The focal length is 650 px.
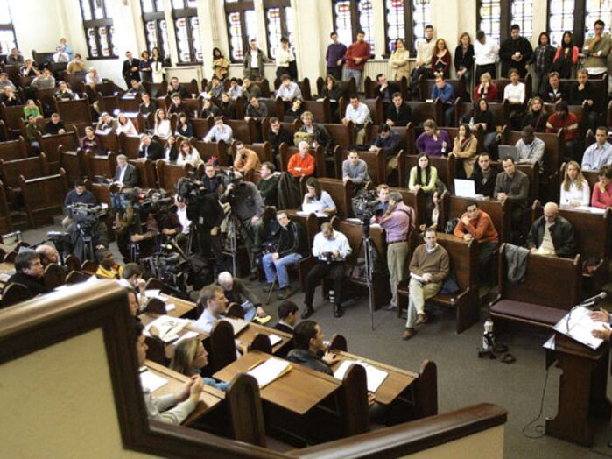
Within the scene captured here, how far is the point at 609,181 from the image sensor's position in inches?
239

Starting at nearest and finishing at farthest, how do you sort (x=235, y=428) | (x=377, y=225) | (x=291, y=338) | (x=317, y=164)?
(x=235, y=428), (x=291, y=338), (x=377, y=225), (x=317, y=164)

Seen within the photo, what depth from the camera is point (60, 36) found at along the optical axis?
56.8 ft

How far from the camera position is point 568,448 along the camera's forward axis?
4169 millimetres

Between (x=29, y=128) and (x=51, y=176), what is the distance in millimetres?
1601

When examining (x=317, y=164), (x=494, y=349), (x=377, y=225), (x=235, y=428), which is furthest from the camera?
(x=317, y=164)

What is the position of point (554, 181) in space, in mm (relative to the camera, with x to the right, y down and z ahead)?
(2791, -536, 7194)

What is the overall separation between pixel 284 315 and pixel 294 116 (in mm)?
5770

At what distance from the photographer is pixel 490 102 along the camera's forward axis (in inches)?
349

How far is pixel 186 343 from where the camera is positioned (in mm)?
3716

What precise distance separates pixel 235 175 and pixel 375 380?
4029 millimetres

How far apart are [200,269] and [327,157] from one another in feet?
9.76

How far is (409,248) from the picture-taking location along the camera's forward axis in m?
6.20

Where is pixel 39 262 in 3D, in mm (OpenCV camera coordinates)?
(-2188, 270, 5377)

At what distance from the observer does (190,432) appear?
128cm

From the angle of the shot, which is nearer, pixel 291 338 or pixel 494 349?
pixel 291 338

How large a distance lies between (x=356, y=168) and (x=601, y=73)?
151 inches

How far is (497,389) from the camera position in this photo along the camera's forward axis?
4875 millimetres

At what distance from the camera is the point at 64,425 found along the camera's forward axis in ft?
3.53

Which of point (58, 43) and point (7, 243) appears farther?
point (58, 43)

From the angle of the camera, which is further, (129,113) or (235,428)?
(129,113)

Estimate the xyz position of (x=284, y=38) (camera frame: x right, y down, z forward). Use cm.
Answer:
(-42, -369, 1249)

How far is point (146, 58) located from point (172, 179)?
22.0 ft
